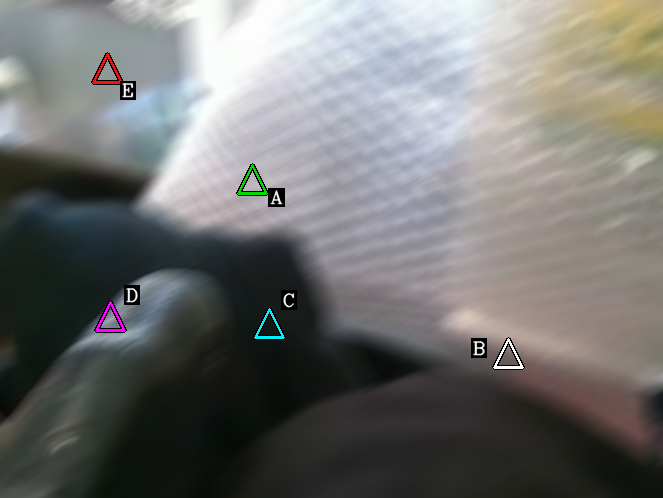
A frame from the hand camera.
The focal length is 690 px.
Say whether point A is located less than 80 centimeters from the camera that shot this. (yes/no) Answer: Yes
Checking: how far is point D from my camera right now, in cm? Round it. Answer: 9 centimeters
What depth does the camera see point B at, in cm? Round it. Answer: 31 centimeters
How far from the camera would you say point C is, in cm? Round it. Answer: 24 centimeters
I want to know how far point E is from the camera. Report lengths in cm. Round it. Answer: 90 centimeters
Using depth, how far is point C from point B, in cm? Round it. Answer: 13 centimeters
